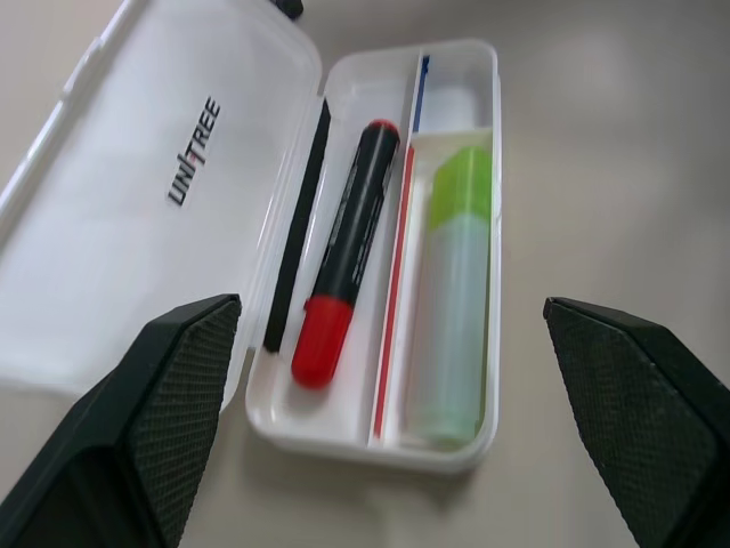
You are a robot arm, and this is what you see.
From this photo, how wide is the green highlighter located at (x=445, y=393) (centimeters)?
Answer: Around 2.3cm.
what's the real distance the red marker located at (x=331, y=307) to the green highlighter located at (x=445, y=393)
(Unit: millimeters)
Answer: Around 48mm.
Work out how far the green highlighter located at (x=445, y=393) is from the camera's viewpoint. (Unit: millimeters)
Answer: Around 132mm.
